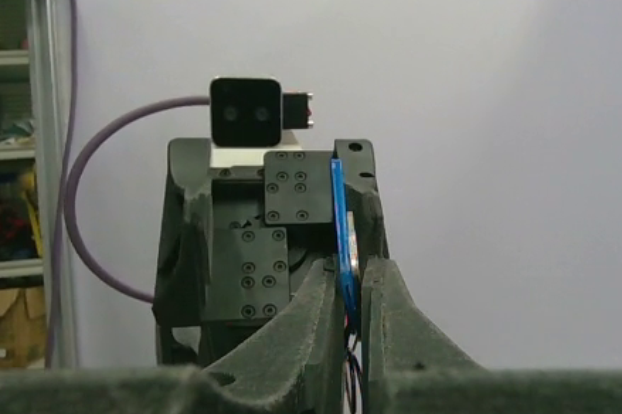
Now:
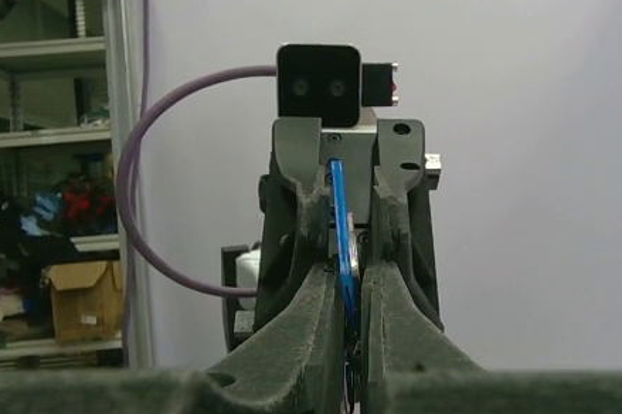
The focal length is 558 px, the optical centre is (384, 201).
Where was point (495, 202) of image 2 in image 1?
[427, 221]
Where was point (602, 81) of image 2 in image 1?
[526, 107]
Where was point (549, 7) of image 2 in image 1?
[476, 37]
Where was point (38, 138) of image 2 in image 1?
out of view
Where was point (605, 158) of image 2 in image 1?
[529, 179]
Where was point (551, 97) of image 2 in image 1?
[479, 121]
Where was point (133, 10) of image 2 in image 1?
[61, 27]
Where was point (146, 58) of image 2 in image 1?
[74, 77]
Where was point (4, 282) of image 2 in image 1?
out of view
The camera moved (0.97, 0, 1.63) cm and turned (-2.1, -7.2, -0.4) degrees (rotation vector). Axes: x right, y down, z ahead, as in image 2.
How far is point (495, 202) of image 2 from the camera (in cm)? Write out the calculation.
In image 1: (427, 221)
Lens distortion: small
With the camera's turn undone = (427, 221) rotated by (2.1, 7.2, 0.4) degrees = (498, 201)
Shift in x = 498 − 495 = 3 px, too small to triangulate
Estimated depth ≈ 80.3 cm
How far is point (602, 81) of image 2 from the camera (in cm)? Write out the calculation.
In image 1: (526, 107)
Lens distortion: small
With the camera's turn undone = (526, 107) rotated by (2.1, 7.2, 0.4) degrees = (606, 83)
Shift in x = 606 − 602 = 4 px, too small to triangulate
Estimated depth ≈ 80.2 cm
